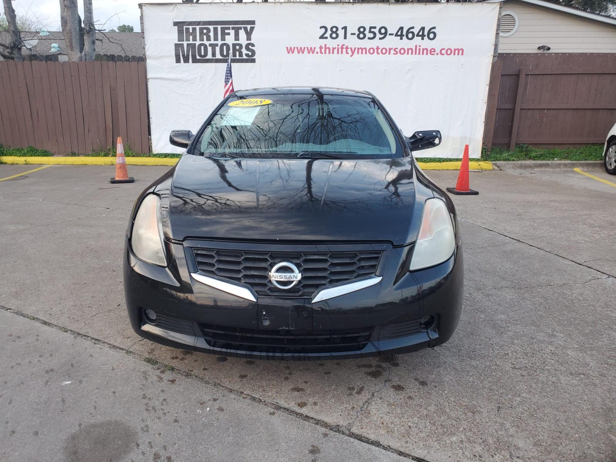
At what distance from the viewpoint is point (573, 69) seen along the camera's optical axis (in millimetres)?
10227

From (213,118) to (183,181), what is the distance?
1328 millimetres

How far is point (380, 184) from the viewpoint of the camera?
279 cm

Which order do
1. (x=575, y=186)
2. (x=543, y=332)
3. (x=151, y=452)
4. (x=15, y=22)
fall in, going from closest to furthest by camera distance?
1. (x=151, y=452)
2. (x=543, y=332)
3. (x=575, y=186)
4. (x=15, y=22)

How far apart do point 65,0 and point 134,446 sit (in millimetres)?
13654

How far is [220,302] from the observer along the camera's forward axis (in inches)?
87.7

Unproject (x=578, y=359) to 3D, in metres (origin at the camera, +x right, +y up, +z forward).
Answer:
(1.60, -0.76, 2.82)

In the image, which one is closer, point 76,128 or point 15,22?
point 76,128

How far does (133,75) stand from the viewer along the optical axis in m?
10.4

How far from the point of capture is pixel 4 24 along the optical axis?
33.0 m

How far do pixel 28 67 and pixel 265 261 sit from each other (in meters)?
10.8

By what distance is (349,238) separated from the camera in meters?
2.29

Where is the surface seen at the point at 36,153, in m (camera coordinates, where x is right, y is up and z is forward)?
(-6.12, 1.75, 10.79)

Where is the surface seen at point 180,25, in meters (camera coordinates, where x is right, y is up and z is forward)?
(-2.67, 4.32, 10.03)

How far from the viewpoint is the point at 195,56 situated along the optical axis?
1016cm

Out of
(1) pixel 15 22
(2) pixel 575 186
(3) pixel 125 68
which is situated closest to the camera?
(2) pixel 575 186

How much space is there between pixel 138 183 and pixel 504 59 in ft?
26.2

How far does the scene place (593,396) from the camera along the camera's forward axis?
247cm

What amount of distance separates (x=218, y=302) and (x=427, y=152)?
29.3 feet

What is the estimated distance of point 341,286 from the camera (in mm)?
2230

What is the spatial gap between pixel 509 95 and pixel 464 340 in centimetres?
893

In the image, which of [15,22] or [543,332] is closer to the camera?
[543,332]

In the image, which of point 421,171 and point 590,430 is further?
point 421,171
